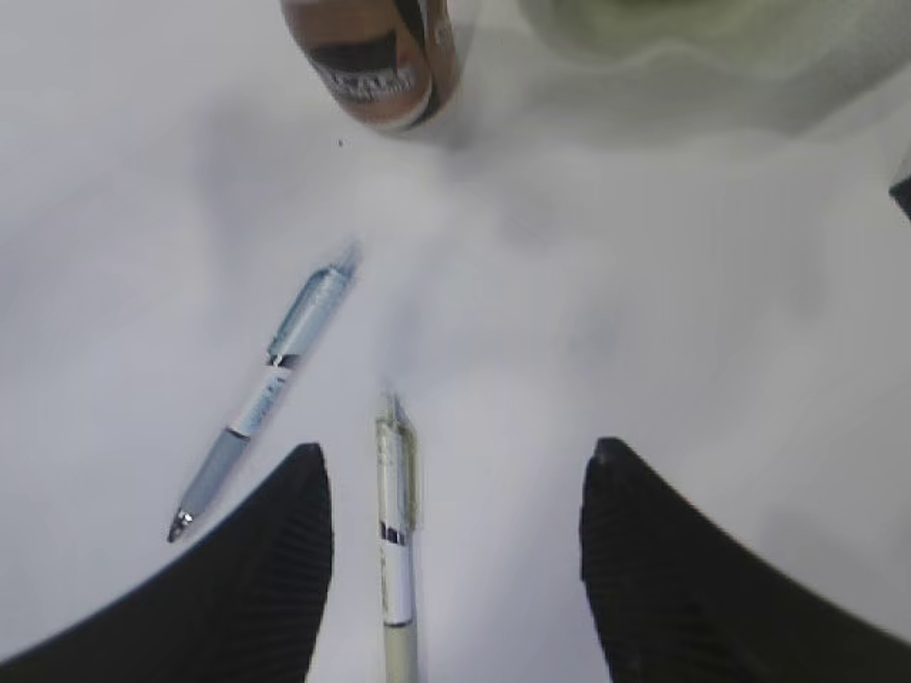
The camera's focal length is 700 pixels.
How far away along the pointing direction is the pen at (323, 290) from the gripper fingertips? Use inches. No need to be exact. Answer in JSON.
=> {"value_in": 7}
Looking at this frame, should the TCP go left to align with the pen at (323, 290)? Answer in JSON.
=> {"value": true}
